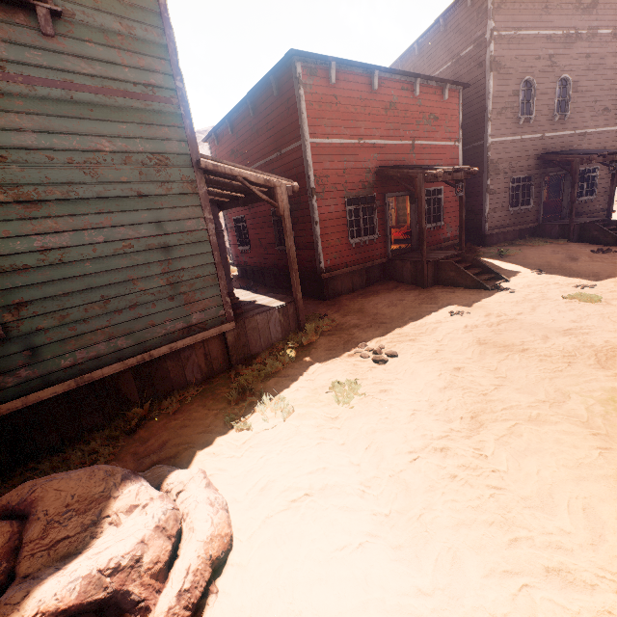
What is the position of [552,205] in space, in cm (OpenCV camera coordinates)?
(1531, -643, 1933)

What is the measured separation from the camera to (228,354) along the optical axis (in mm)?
6559

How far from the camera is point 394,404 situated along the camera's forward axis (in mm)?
4633

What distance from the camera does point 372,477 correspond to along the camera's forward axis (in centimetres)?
349

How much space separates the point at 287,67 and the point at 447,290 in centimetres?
809

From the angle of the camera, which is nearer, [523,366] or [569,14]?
[523,366]

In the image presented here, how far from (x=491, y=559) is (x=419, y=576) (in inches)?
24.3

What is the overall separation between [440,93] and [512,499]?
1391 centimetres

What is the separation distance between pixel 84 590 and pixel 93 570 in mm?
115

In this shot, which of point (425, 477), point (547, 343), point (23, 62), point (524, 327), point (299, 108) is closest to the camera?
point (425, 477)

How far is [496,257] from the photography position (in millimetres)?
12383

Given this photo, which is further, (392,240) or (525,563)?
(392,240)

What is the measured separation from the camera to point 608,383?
4.37 m

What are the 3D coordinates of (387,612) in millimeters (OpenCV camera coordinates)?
(590, 2284, 2316)

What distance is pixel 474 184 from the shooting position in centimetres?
1498

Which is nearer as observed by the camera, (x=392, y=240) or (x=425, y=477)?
(x=425, y=477)

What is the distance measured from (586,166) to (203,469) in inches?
836

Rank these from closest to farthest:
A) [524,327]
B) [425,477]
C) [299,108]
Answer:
[425,477]
[524,327]
[299,108]

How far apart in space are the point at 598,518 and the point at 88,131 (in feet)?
24.5

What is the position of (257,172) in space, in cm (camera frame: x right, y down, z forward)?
(-107, -288, 651)

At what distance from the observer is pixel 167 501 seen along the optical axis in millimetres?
2879

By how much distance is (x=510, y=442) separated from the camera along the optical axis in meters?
3.69

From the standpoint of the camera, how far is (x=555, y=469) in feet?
10.6
